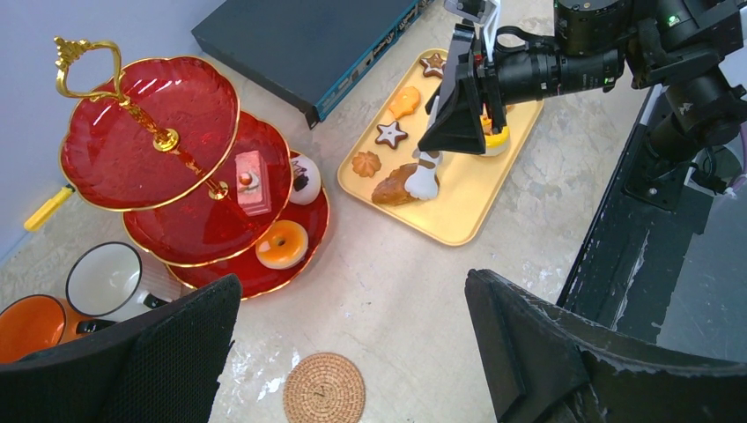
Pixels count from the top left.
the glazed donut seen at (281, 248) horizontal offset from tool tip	left: 11.9 cm
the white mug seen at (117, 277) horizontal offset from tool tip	left: 30.6 cm
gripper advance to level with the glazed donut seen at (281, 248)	21.9 cm
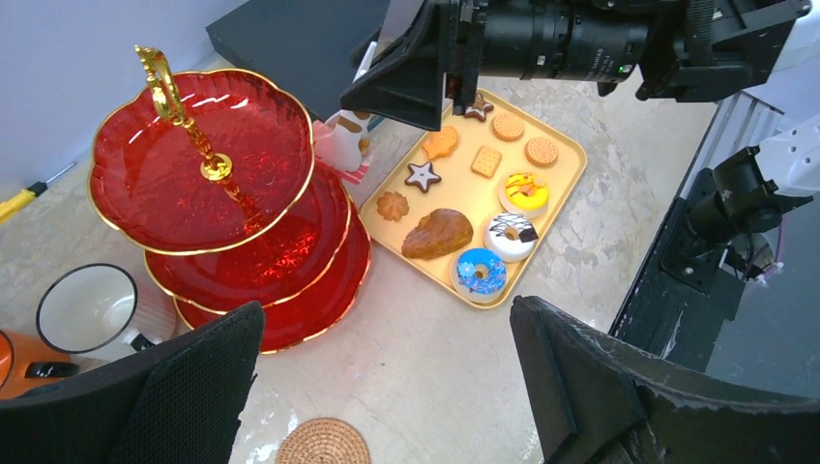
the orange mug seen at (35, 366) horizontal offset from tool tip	left: 35.1 cm
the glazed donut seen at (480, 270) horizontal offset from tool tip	right: 8.7 cm
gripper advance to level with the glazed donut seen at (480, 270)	23.3 cm
